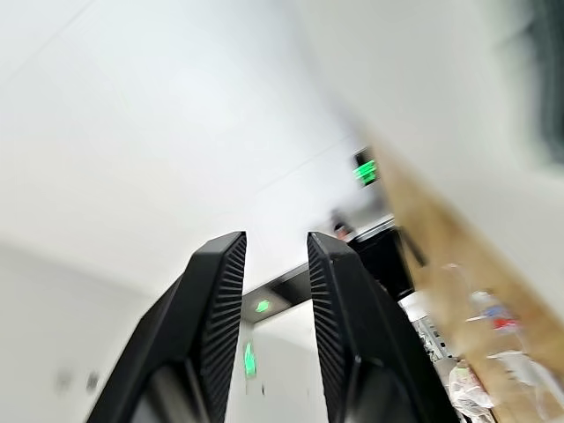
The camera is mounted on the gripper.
1. i need the depth for point (496, 401)
[centimeters] Roughly is fine. Tell me briefly.
Point (496, 401) is at a depth of 87 centimetres.
2. i need the depth for point (359, 272)
[centimeters] Roughly is fine. Tell me briefly.
Point (359, 272) is at a depth of 7 centimetres.
3. i need the depth for point (521, 347)
[centimeters] Roughly is fine. Tell me briefly.
Point (521, 347) is at a depth of 47 centimetres.
4. i need the depth for point (477, 390)
[centimeters] Roughly is fine. Tell me briefly.
Point (477, 390) is at a depth of 103 centimetres.
5. i need the depth for point (473, 379)
[centimeters] Roughly is fine. Tell me briefly.
Point (473, 379) is at a depth of 105 centimetres.
6. i need the depth for point (499, 399)
[centimeters] Roughly is fine. Tell me briefly.
Point (499, 399) is at a depth of 83 centimetres.
7. Is it more than 68 centimetres from the camera to point (502, 299)? Yes or no?
no
8. Give the 3D distance separating point (521, 347) and point (499, 399). [centimeters] Roughly is fine. Tell me briefly.
The segment joining point (521, 347) and point (499, 399) has a length of 56 centimetres.
